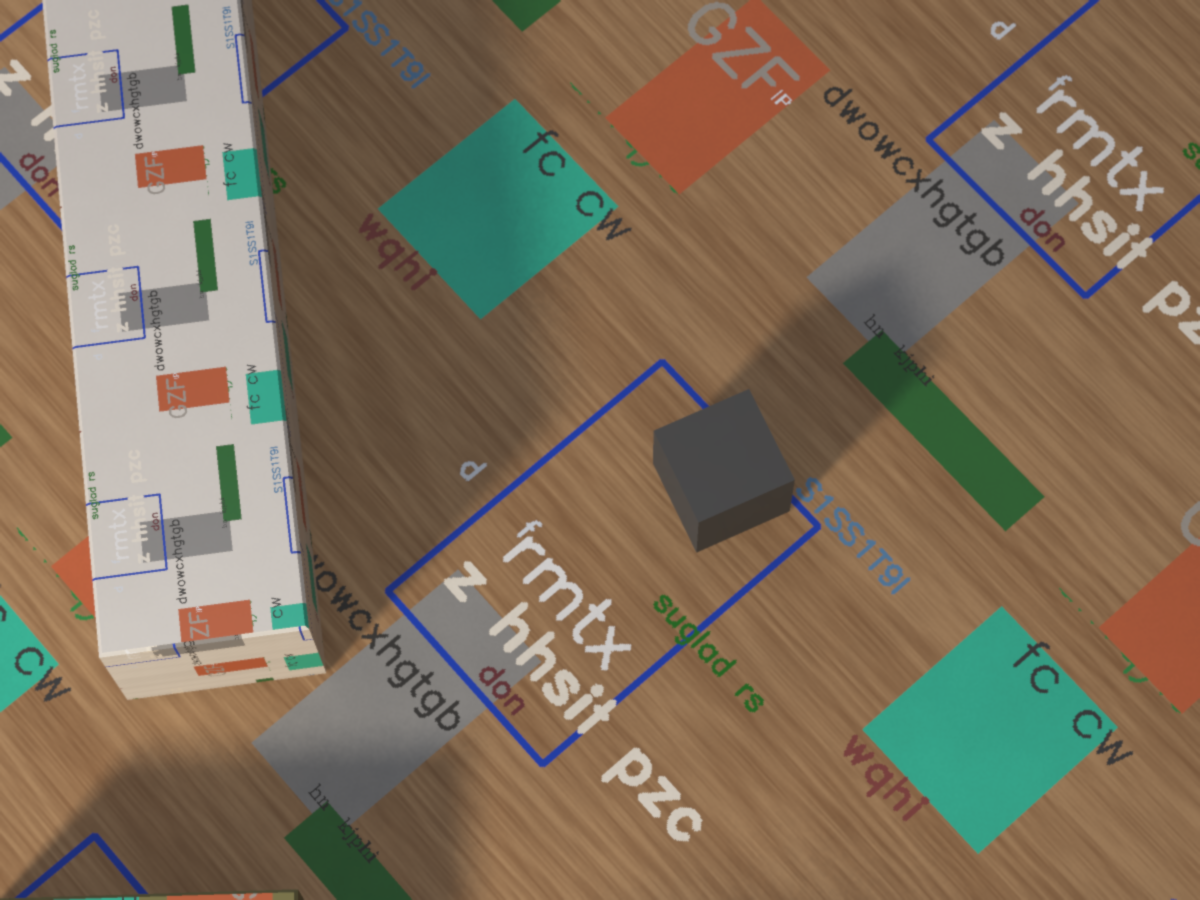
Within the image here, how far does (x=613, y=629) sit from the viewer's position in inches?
28.72

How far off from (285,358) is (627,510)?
0.091 meters

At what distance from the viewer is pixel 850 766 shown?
71.8 cm

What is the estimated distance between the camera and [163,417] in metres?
0.703

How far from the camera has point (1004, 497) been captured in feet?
2.424

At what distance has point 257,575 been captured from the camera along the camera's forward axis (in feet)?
2.268

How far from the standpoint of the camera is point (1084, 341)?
75.1cm

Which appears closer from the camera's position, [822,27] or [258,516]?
[258,516]

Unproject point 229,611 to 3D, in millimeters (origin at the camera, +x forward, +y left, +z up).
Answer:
(689, 84, -37)

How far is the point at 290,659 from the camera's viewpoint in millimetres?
710

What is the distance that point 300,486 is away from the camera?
722 millimetres

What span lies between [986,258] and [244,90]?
0.618 feet

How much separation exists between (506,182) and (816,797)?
0.175m

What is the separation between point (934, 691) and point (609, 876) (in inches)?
3.52

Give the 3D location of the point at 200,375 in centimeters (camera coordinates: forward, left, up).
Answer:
(70.7, 9.3, 1.7)

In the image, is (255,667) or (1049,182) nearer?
(255,667)

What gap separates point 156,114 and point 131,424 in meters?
0.079

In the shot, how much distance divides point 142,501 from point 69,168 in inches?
3.39

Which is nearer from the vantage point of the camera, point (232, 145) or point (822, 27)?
point (232, 145)

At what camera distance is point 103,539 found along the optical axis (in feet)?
2.278

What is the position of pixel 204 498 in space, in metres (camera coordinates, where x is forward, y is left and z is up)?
(0.697, 0.091, -0.011)
